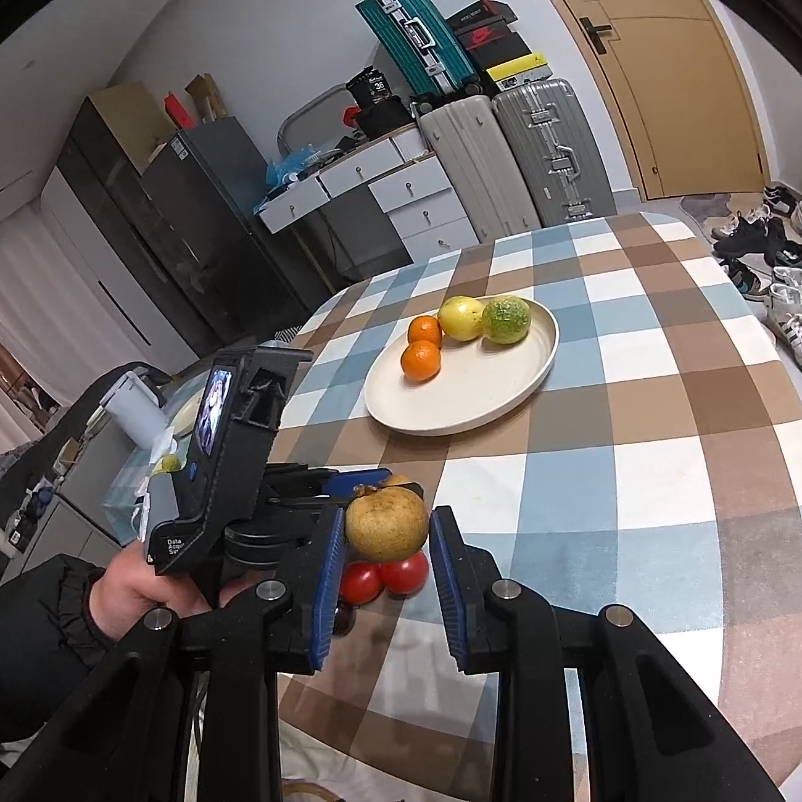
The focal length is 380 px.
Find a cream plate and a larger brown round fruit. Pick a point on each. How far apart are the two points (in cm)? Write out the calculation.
Cream plate: pixel (482, 380), depth ~ 35.6 cm
Larger brown round fruit: pixel (386, 522), depth ~ 11.9 cm
Gap in the image plane ~ 12.0 cm
Depth gap = 35.6 - 11.9 = 23.7 cm
Distance = sqrt(gap in the image plane**2 + depth gap**2) = sqrt(12.0**2 + 23.7**2) = 26.6 cm
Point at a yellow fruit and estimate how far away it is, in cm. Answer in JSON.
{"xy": [461, 313], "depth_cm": 38.3}
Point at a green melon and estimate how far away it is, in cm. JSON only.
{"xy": [506, 318], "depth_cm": 34.4}
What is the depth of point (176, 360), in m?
3.50
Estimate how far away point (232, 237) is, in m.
2.04
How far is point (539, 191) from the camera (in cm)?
138.3
